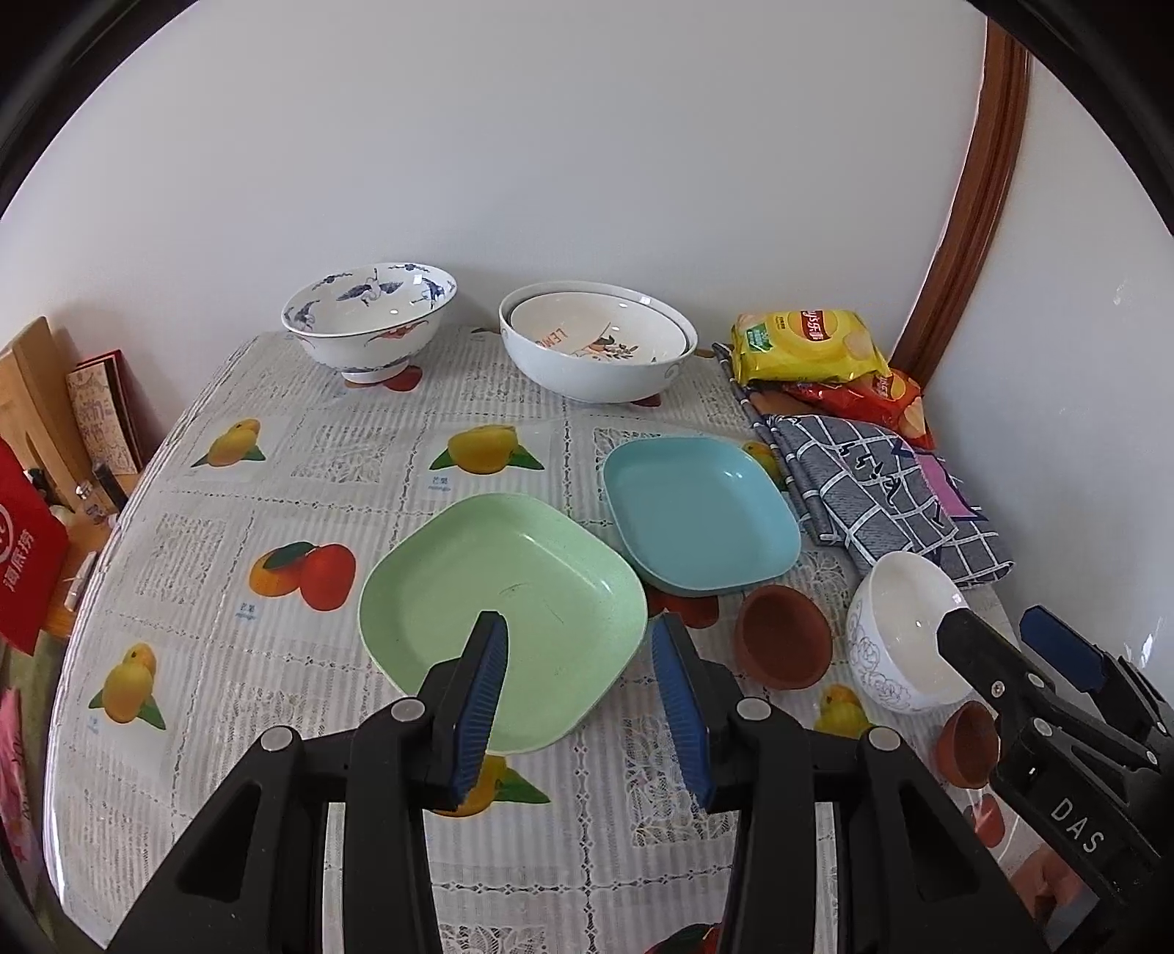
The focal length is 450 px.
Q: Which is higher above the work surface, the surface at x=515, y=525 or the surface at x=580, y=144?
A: surface at x=580, y=144
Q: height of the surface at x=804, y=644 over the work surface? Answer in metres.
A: 0.021
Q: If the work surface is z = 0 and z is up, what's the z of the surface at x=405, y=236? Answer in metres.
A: 0.110
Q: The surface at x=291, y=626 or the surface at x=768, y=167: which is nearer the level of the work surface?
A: surface at x=291, y=626
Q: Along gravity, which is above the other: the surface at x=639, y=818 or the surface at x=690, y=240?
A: surface at x=690, y=240
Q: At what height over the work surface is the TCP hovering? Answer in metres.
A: 0.130
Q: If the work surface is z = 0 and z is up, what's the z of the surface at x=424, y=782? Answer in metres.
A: 0.169
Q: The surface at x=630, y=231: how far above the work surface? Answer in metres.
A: 0.130
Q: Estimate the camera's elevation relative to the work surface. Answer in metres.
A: 0.250
